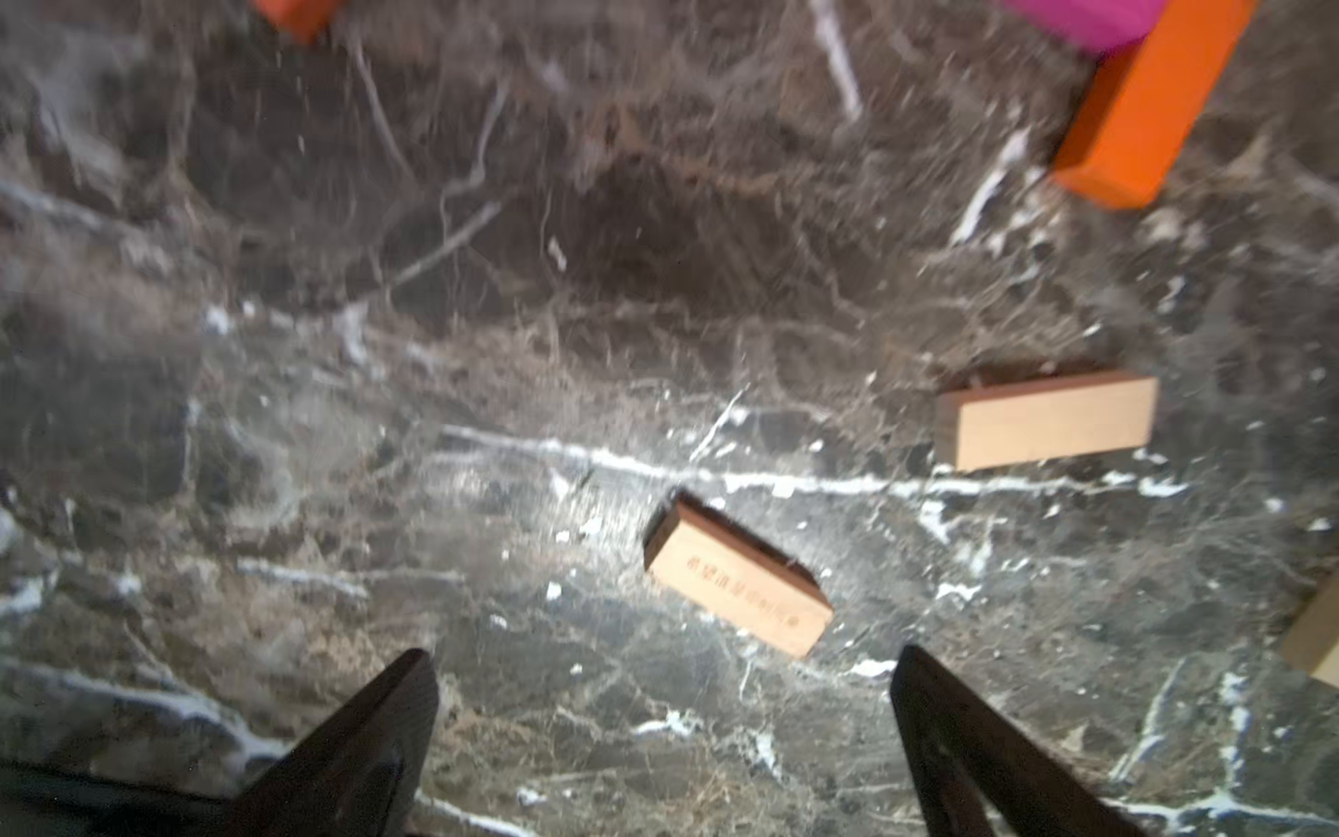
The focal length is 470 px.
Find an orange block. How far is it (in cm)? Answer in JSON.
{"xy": [1155, 82], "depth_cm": 14.6}
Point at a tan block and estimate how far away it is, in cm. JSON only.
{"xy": [1081, 413], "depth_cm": 17.3}
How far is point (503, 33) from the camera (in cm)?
14.4
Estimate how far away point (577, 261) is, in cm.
16.1
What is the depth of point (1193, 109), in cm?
15.0
